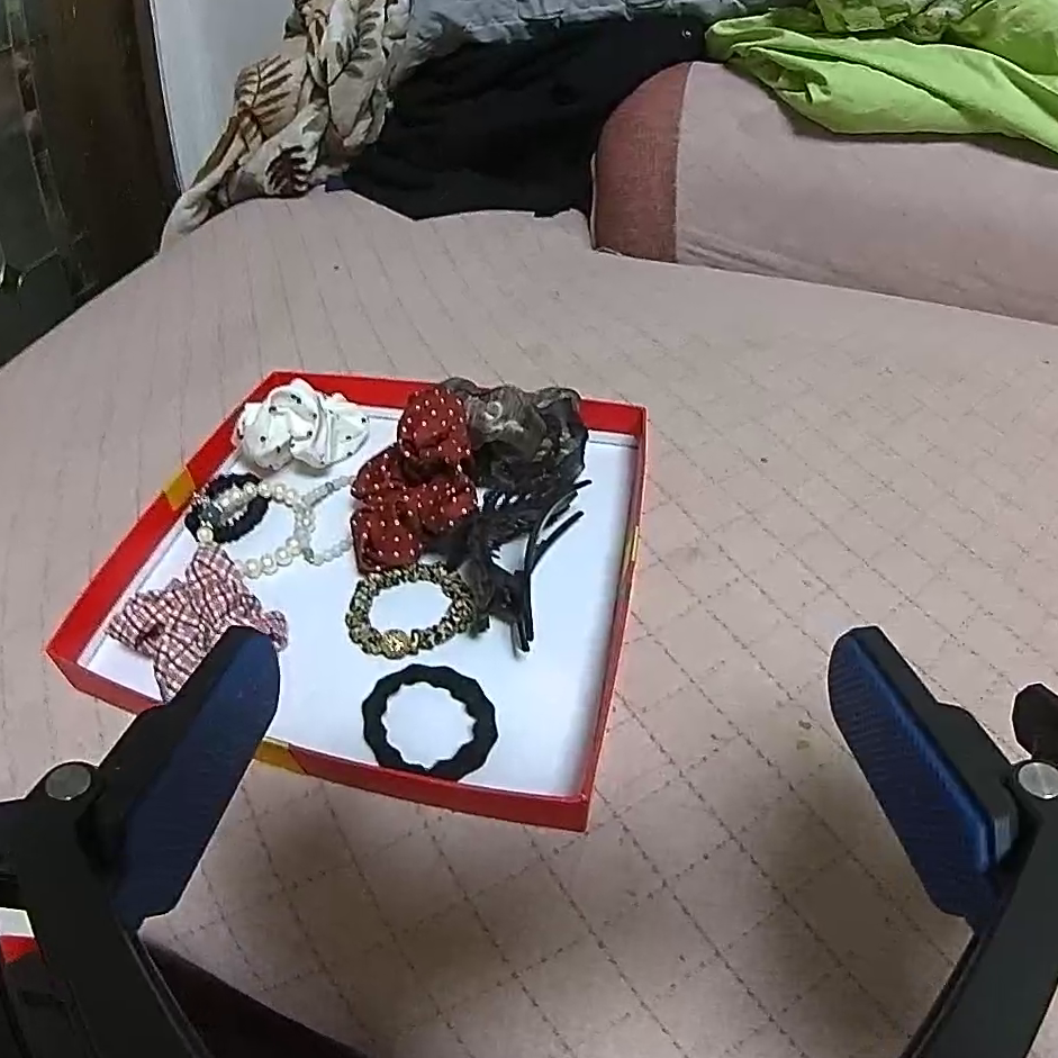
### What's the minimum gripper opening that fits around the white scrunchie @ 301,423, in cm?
4.7 cm

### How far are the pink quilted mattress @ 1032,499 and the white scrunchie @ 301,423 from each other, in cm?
48.0 cm

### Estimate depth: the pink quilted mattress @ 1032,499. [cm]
39.4 cm

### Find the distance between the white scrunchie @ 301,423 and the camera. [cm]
38.8 cm

